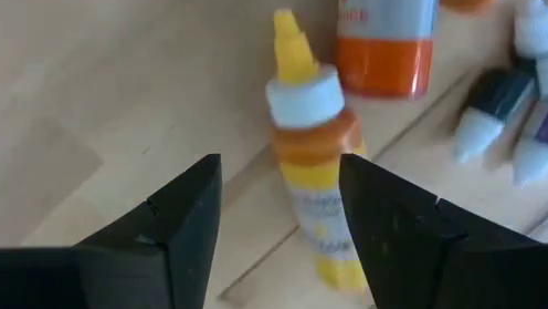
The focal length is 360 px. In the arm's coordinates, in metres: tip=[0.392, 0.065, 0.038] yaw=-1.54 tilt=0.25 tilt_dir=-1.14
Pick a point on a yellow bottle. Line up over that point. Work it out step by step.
Yellow bottle: pixel (305, 141)
Spot straight below the gripper: (254, 127)
Gap right in the image ≈ 0.013 m
Gap up in the image ≈ 0.003 m
Image right, in the arm's axes = (cos(yaw), sin(yaw)) = (cos(-1.54), sin(-1.54)) = (0.031, -1.000)
Image up, in the arm's axes = (-sin(yaw), cos(yaw)) = (1.000, 0.031)
Move = gap right × image right + gap up × image up = 0.013 × (0.031, -1.000) + 0.003 × (1.000, 0.031) = (0.003, -0.013) m
Goal = tip + move = (0.392, 0.065) + (0.003, -0.013) = (0.395, 0.052) m
Length of the move = √(0.003² + (-0.013)²) = 0.013 m
Lined up already (within 0.02 m)? 0.013 < 0.02, so yes
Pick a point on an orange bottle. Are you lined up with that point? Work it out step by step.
Orange bottle: pixel (387, 9)
Spot straight below the gripper: (254, 127)
Gap right in the image ≈ 0.041 m
Gap up in the image ≈ 0.049 m
Image right, in the arm's axes = (cos(yaw), sin(yaw)) = (cos(-1.54), sin(-1.54)) = (0.031, -1.000)
Image up, in the arm's axes = (-sin(yaw), cos(yaw)) = (1.000, 0.031)
Move = gap right × image right + gap up × image up = 0.041 × (0.031, -1.000) + 0.049 × (1.000, 0.031) = (0.050, -0.039) m
Goal = tip + move = (0.392, 0.065) + (0.050, -0.039) = (0.442, 0.026) m
Length of the move = √(0.050² + (-0.039)²) = 0.063 m
Lined up (within 0.02 m)? 0.063 ≥ 0.02, so no
